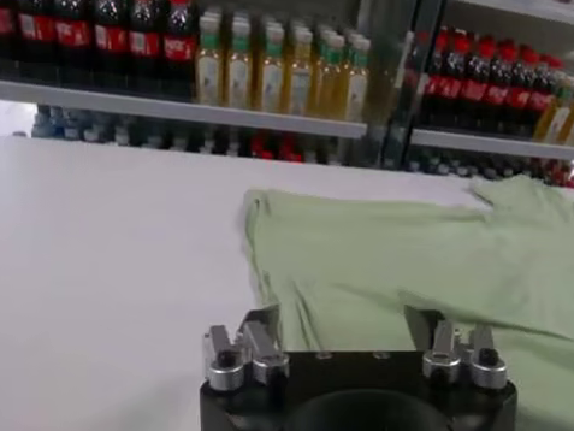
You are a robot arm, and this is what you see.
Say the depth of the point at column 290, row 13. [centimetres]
I'd say 115.1 centimetres.
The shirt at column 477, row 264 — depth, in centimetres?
That's 39.1 centimetres.
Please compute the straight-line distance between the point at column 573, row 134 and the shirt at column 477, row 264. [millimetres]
Somewhere around 1019 millimetres.
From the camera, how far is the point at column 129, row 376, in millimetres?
243 millimetres or so.
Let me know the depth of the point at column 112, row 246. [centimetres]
Approximately 34.6 centimetres.
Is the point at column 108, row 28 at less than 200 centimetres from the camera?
yes
